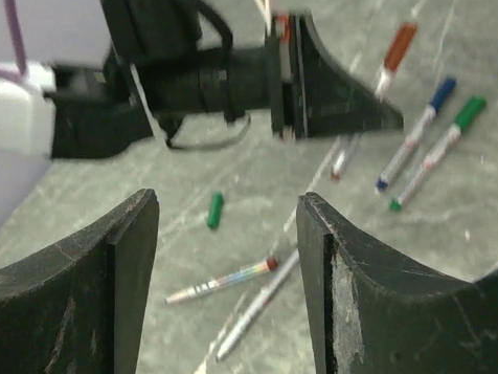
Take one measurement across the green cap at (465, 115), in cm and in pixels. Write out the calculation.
Real size ~ 3.8 cm
Opposite edges: (457, 126), (482, 96)
Size in the image = sqrt((482 - 457)**2 + (126 - 96)**2) = 39 px
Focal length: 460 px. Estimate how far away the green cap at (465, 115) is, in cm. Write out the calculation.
Distance from the camera = focal length * real size / size in the image = 460 * 3.8 / 39 = 44.8 cm
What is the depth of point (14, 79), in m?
0.32
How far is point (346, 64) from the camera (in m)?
0.57
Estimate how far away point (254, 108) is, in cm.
36.9
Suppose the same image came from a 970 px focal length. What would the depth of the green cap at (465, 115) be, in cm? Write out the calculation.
Distance from the camera = focal length * real size / size in the image = 970 * 3.8 / 39 = 94.5 cm
